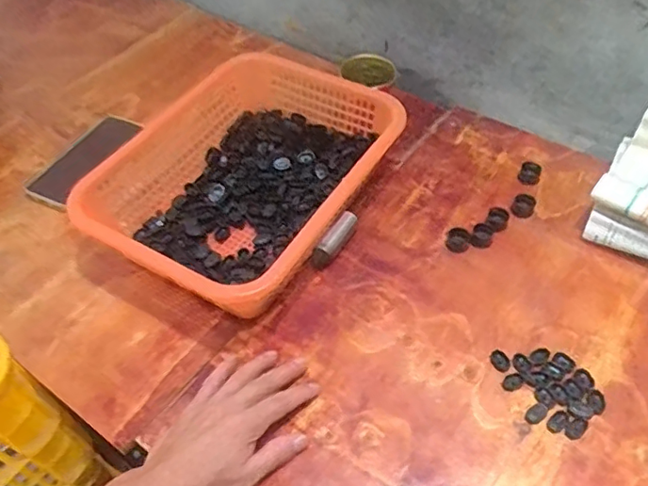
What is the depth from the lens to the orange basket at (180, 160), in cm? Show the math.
Edges: (308, 66), (152, 273)
True size across the view ≈ 30.2 cm
Size in the image = √((308 − 152)² + (273 − 66)²) = 259 px
Focal length ≈ 550 px
Depth = focal length × true size / size in the image = 550 × 30.2 / 259 = 64.1 cm
